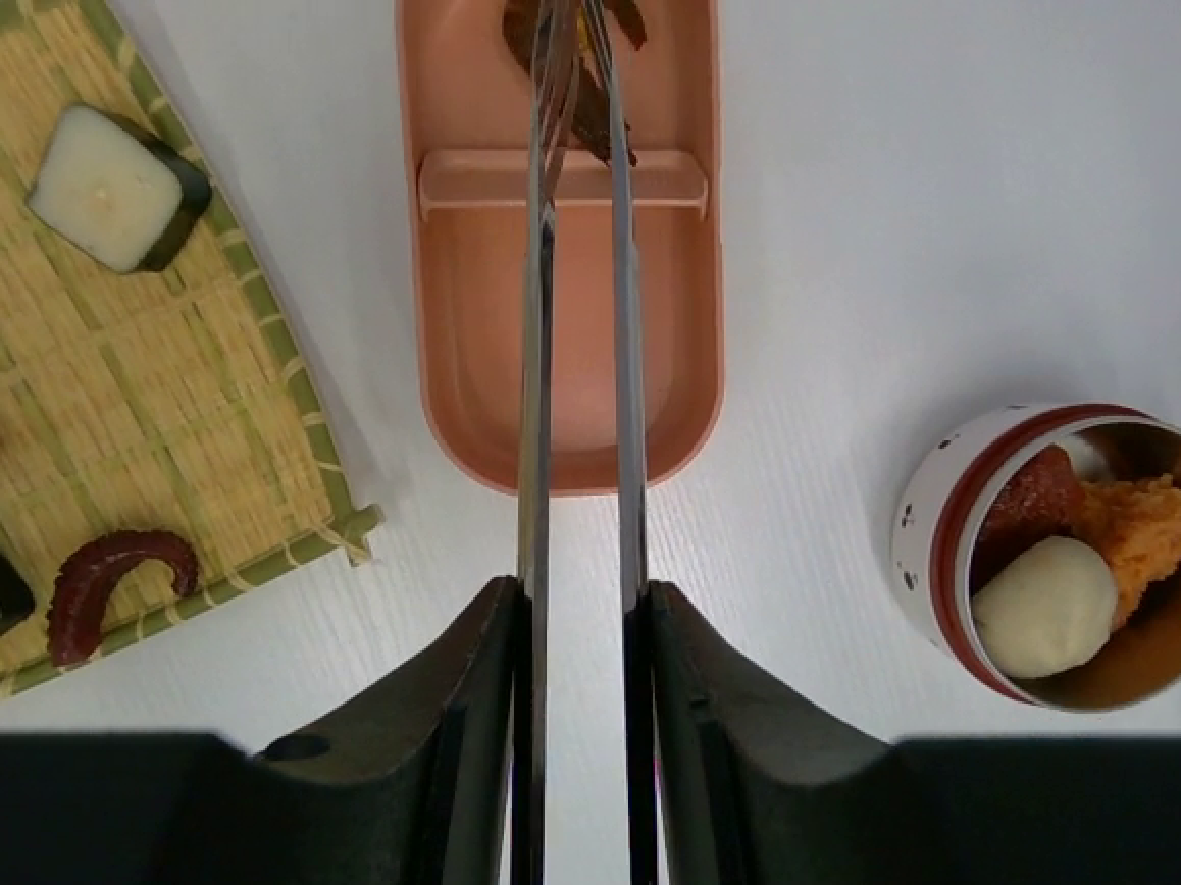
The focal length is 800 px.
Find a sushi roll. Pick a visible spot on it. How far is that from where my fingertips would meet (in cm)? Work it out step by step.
Where the fingertips would meet: pixel (588, 600), depth ≈ 14.9 cm
Sushi roll: pixel (113, 192), depth ≈ 25.3 cm
Forward = object depth - fingertip depth = 25.3 - 14.9 = 10.4 cm
Right of the fingertips ≈ -15.5 cm
Down from the fingertips ≈ -11.7 cm
Distance = √(forward² + right² + down²) = √(10.4² + (-15.5)² + (-11.7)²) = 22.0 cm
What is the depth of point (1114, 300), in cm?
32.2
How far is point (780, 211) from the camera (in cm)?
30.4
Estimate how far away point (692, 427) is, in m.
0.285
